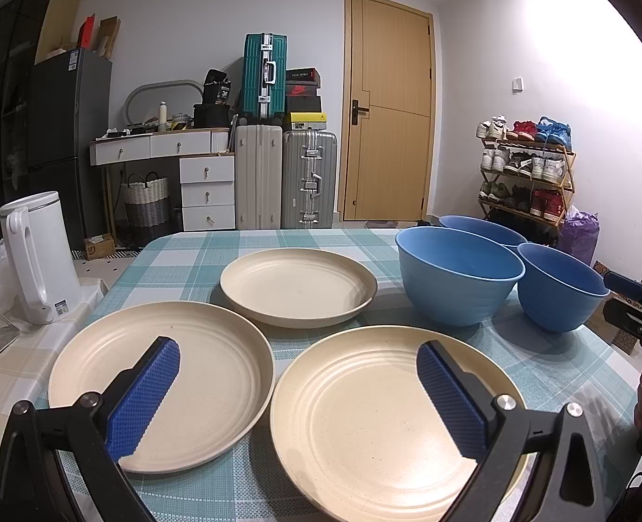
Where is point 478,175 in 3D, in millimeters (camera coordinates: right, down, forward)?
(1572, -822, 2394)

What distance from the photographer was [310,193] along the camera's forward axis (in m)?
1.987

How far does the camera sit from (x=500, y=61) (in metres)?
1.778

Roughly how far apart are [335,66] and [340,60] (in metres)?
0.094

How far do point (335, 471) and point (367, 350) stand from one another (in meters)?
0.144

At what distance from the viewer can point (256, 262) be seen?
47.6 centimetres

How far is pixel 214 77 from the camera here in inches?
64.33

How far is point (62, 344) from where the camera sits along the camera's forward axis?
348mm

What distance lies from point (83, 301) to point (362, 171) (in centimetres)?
275.6

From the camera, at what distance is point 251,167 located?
186.0 centimetres

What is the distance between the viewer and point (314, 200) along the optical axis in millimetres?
2016

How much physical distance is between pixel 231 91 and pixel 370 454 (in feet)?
7.792

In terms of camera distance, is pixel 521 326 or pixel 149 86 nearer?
pixel 521 326

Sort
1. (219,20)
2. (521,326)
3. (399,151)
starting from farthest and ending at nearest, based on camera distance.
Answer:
1. (399,151)
2. (219,20)
3. (521,326)

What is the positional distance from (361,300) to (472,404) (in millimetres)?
340

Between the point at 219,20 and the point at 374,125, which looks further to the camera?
the point at 374,125

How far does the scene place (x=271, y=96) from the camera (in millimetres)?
1753

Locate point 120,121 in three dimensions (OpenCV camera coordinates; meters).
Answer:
(-1.846, -1.311, 1.919)

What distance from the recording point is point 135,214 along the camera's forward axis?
182.8 cm

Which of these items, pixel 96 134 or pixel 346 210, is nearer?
pixel 96 134

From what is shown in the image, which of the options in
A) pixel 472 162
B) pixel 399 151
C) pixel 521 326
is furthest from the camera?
pixel 399 151

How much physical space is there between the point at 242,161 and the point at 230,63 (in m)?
1.182

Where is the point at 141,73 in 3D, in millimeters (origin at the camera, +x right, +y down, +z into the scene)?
(-1639, -1770, 1807)
